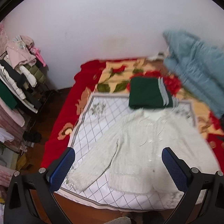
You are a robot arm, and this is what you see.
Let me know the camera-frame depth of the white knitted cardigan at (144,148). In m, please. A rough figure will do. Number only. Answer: 0.53
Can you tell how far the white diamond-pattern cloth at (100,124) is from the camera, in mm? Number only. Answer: 692
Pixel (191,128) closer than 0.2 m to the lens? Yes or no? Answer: No.
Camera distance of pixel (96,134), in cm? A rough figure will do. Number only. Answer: 65
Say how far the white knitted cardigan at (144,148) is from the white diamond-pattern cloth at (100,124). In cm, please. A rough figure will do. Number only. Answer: 33
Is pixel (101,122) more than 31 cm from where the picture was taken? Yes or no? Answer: Yes.
